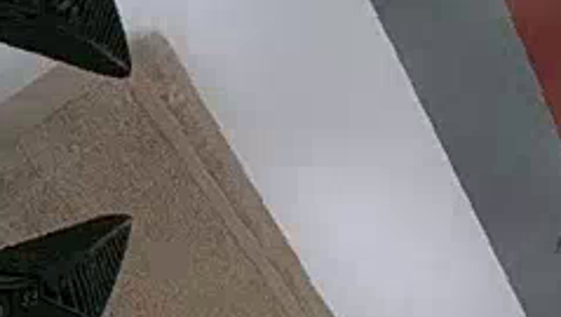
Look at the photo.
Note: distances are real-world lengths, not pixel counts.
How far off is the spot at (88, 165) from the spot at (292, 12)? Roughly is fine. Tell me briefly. Straight line: 16 cm.
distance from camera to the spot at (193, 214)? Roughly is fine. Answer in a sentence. Its depth is about 28 cm.
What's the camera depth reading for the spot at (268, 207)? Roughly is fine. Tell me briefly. About 31 cm from the camera.
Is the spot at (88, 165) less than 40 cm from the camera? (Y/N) Y.
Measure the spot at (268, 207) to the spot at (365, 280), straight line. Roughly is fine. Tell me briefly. Somewhere around 9 cm.
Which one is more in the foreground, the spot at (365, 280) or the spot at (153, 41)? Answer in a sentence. That would be the spot at (153, 41).
